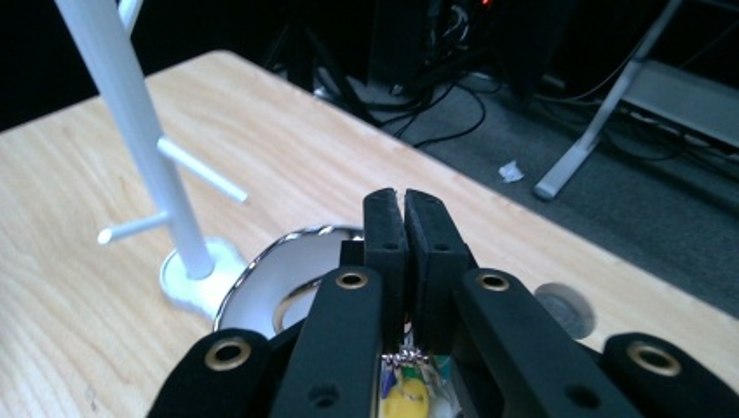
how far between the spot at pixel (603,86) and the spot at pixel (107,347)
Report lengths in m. about 1.81 m
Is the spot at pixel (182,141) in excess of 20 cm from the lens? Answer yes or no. yes
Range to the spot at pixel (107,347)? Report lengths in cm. about 26 cm
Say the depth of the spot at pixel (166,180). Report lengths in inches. about 9 in
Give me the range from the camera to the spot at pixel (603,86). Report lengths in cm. about 154 cm
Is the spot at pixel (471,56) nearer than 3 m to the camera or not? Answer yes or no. yes
